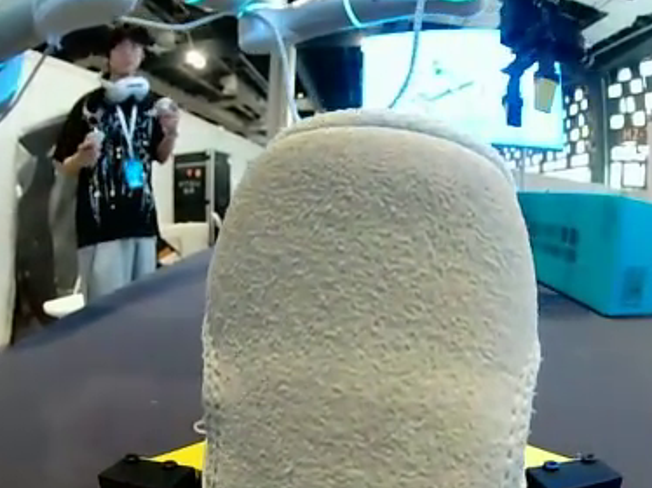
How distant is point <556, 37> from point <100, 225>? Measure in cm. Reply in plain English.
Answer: The distance from point <100, 225> to point <556, 37> is 141.1 cm.
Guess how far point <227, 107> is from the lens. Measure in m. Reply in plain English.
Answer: Relative to the camera, point <227, 107> sits at a depth of 5.949 m.
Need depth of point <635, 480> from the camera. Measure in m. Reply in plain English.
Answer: The range from the camera to point <635, 480> is 0.095 m.
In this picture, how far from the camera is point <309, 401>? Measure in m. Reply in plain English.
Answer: The depth of point <309, 401> is 0.053 m.
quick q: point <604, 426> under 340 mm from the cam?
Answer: Yes.
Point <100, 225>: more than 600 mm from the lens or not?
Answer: Yes.
